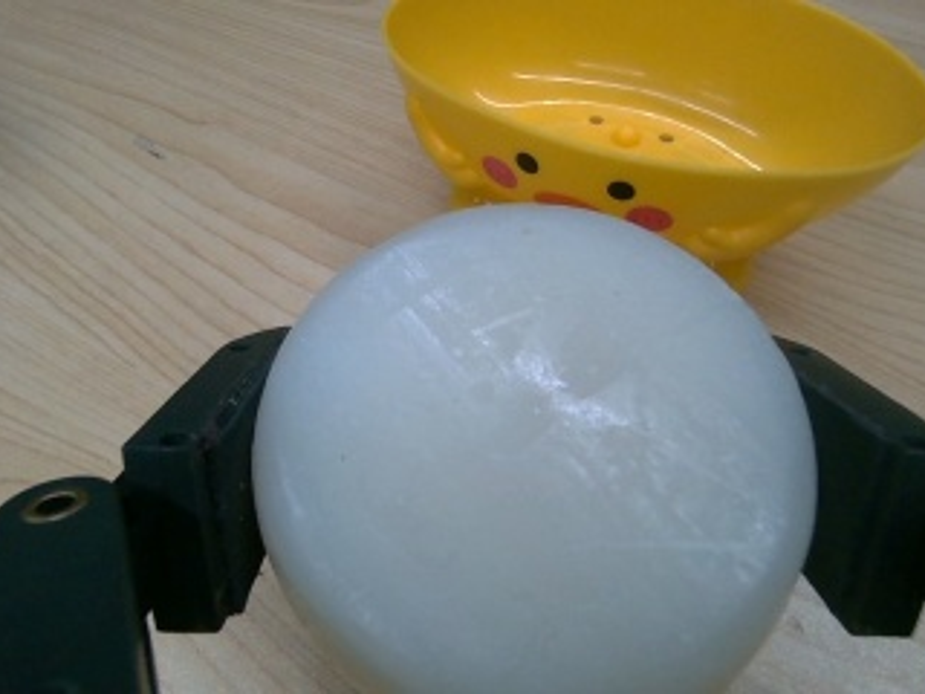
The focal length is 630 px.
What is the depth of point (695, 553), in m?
0.06
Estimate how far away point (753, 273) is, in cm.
17.6
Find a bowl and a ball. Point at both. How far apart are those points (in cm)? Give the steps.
Bowl: pixel (666, 117), depth ≈ 18.6 cm
Ball: pixel (536, 464), depth ≈ 6.3 cm
Difference in the image plane ≈ 9.6 cm
Depth difference = 18.6 - 6.3 = 12.3 cm
Total distance = √(difference in the image plane² + depth difference²) = √(9.6² + 12.3²) = 15.6 cm
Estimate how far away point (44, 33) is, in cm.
27.3
